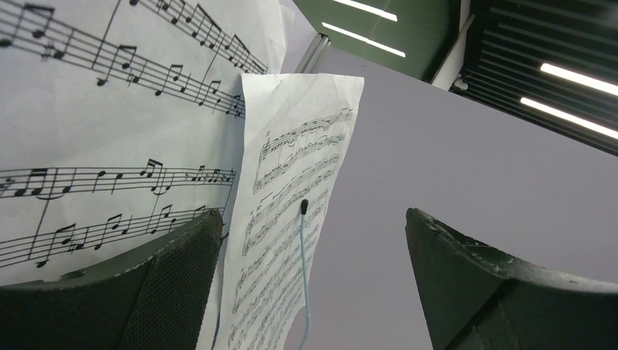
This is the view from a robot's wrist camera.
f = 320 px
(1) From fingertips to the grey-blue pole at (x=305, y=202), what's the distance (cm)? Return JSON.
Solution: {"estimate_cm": 12.5}
